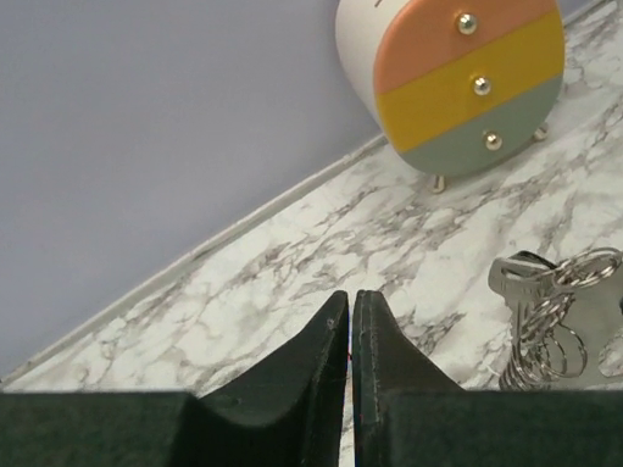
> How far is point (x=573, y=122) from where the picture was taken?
658 millimetres.
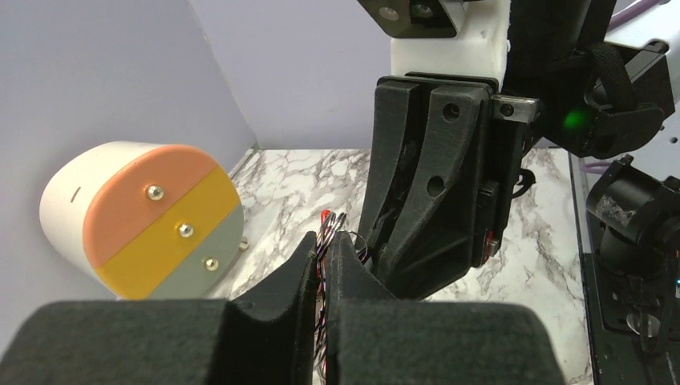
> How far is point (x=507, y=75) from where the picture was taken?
206 millimetres.
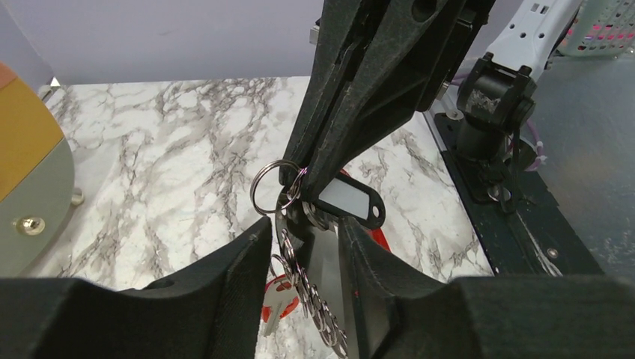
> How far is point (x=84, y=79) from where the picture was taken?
694 millimetres.
